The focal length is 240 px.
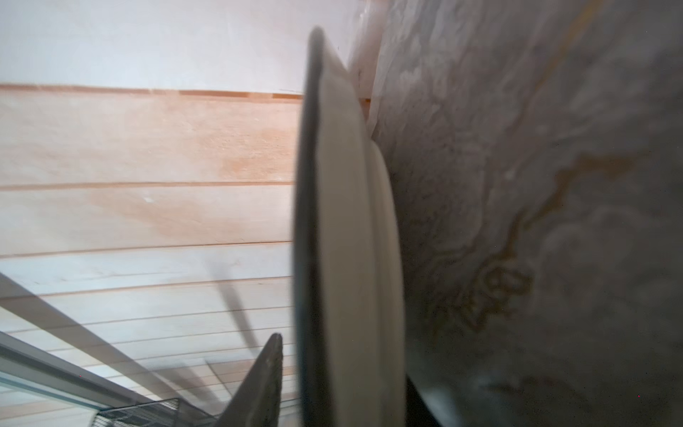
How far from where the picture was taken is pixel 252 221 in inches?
8.65

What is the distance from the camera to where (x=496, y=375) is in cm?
6.3

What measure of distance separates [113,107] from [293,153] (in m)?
0.109

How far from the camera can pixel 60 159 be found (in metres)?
0.160

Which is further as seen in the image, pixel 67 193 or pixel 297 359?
pixel 67 193

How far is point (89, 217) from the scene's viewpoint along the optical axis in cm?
19.6

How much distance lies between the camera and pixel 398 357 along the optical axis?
0.265ft

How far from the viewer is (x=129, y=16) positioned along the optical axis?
115mm

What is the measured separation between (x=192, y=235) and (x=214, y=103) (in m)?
0.128

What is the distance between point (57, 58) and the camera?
12.3 centimetres

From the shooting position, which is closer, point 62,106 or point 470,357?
point 470,357

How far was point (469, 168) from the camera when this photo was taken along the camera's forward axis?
0.068 meters

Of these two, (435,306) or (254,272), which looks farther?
(254,272)

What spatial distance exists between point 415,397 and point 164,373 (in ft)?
1.939

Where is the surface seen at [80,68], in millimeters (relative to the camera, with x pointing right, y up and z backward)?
(-130, 70, -127)

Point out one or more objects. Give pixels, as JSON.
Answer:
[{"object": "cream floral plate", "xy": [343, 221]}]

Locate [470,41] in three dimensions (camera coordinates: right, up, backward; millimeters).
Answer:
(39, 42, -64)

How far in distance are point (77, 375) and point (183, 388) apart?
0.908 ft
